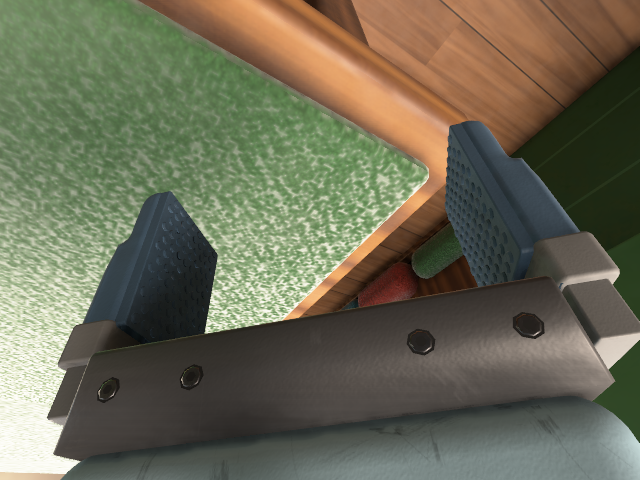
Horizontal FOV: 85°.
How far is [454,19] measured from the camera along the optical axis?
2.874ft

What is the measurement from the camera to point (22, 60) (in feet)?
0.558

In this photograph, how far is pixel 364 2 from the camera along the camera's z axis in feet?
2.750

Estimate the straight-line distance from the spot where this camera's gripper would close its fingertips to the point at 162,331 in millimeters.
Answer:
67

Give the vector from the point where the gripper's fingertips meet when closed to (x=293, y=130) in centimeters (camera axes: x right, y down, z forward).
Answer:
(-1.4, -4.9, 7.6)

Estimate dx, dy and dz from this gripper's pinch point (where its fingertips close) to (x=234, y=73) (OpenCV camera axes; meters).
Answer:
(-0.043, -0.071, 0.051)

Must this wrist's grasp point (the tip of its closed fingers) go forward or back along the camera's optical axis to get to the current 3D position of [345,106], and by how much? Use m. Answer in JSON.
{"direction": "forward", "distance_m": 0.085}

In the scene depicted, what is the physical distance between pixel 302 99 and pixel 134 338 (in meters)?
0.154

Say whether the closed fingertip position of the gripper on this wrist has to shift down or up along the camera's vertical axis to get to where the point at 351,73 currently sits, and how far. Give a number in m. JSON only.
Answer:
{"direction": "up", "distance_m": 0.081}

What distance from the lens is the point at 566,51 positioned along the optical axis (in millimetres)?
949

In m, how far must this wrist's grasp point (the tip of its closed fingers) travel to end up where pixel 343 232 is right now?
0.146

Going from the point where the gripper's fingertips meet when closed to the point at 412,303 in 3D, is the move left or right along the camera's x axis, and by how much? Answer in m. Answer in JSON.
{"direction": "right", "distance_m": 0.019}

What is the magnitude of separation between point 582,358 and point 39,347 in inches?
19.52

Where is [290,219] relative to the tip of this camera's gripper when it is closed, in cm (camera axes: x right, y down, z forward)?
(-2.0, 0.0, 13.1)

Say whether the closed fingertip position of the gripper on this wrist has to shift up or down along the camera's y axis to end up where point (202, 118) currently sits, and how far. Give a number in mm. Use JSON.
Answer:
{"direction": "up", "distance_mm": 53}

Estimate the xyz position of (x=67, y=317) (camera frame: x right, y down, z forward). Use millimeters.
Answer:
(-249, 76, 346)

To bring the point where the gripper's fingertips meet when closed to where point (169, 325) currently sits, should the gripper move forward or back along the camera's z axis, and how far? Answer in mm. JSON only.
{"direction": "back", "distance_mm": 25}

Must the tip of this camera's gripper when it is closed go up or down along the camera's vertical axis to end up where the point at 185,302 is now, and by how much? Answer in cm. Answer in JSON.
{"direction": "down", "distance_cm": 3.6}

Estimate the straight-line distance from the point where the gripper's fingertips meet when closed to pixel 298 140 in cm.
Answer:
9.3

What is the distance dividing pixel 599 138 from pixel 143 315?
3.960 feet
